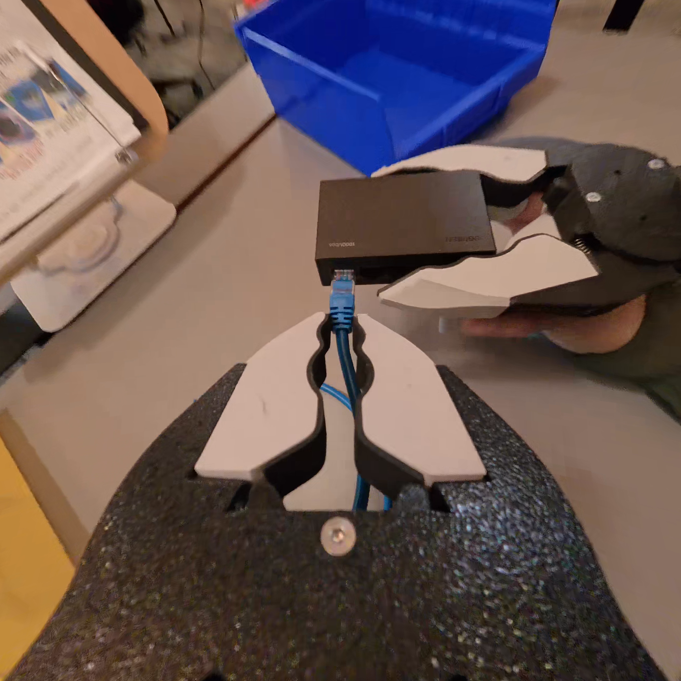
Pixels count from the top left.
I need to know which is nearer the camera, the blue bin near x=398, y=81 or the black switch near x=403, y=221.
The black switch.
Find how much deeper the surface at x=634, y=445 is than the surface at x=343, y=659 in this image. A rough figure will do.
15 cm.
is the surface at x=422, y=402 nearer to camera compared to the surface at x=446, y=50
Yes.
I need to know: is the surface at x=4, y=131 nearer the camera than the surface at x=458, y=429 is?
No.
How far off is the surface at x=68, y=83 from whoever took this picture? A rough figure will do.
25 cm.
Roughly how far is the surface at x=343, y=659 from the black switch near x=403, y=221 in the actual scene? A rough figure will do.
15 cm.
